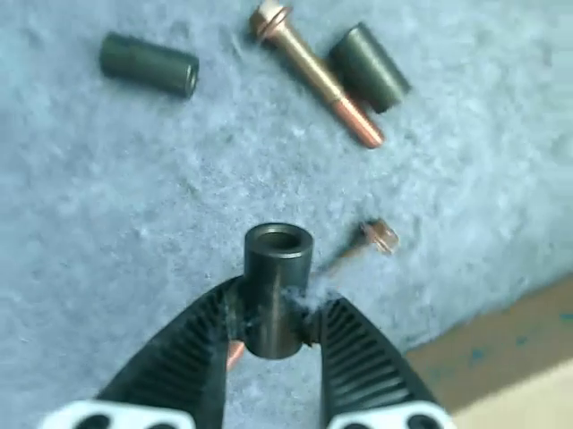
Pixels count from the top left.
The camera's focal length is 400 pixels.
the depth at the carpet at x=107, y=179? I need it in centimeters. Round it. 18 cm
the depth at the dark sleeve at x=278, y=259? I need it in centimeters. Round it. 11 cm
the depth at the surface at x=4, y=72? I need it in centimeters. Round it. 17 cm
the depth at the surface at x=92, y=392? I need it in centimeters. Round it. 21 cm
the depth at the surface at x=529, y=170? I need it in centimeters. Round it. 19 cm
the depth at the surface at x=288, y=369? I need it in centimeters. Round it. 22 cm
